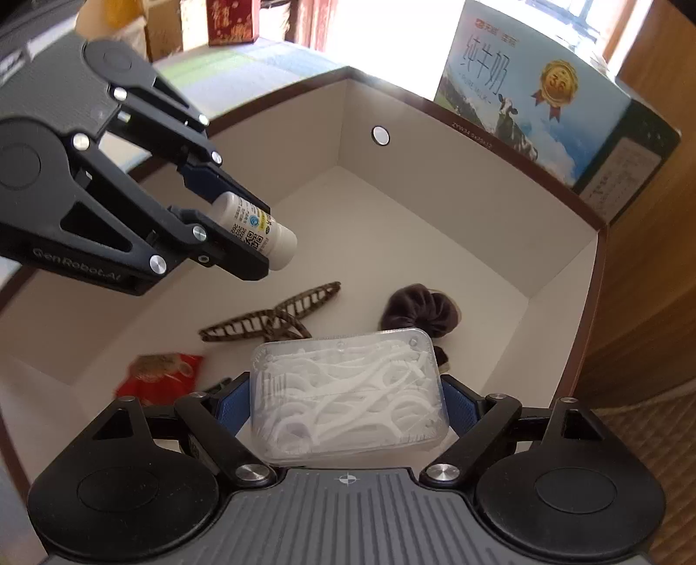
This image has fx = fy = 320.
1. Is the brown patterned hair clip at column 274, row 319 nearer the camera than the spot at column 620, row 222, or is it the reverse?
The brown patterned hair clip at column 274, row 319.
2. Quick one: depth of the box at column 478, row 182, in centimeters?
23.3 centimeters.
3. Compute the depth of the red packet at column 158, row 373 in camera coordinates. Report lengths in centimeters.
17.9 centimeters.
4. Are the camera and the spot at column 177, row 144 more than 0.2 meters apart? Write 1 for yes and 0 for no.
0
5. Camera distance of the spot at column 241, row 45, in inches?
20.5 inches.
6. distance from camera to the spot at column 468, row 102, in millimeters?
331 millimeters.
